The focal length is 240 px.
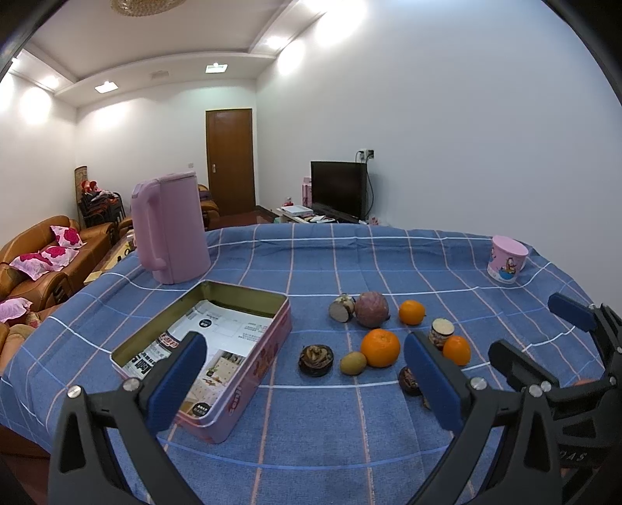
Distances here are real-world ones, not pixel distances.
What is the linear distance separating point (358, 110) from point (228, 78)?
10.924ft

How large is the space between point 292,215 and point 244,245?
1766 millimetres

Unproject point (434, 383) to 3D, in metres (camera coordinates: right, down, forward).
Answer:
(0.051, 0.046, 0.074)

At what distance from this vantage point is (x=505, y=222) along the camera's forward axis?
86.2 centimetres

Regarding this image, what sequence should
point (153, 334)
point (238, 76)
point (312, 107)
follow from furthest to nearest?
point (238, 76), point (312, 107), point (153, 334)

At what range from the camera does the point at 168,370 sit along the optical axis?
7.4 centimetres

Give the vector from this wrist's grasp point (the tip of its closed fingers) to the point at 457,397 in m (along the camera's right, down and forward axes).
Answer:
(0.051, 0.009, -0.073)

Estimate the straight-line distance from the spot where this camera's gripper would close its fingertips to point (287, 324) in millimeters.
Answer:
174

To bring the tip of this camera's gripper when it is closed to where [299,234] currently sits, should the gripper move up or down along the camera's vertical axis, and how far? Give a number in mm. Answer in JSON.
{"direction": "up", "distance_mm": 106}

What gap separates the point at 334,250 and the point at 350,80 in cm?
193.2

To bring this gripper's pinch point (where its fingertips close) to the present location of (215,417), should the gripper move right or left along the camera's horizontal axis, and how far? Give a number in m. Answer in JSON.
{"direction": "left", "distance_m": 0.071}

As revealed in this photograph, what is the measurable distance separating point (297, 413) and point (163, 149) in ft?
14.742

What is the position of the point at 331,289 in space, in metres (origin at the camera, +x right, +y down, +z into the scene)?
(0.046, 0.042, 0.407)

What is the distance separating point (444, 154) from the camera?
3.622 ft

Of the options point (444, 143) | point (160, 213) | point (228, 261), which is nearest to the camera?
point (160, 213)

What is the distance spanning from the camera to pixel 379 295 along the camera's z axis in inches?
12.12

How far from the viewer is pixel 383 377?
0.232 metres

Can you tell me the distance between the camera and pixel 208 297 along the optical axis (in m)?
0.359

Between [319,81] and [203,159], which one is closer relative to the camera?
[319,81]

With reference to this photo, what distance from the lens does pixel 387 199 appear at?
1.653 m

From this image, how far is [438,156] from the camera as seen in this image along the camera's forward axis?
1.146 meters

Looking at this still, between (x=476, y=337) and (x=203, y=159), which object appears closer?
(x=476, y=337)

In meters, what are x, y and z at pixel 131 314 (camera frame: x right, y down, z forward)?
(-0.296, 0.084, 0.322)

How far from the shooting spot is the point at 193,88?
305.1 cm

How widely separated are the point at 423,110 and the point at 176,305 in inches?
63.26

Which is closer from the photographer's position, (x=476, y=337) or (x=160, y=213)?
(x=476, y=337)

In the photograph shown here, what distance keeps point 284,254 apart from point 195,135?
13.747 ft
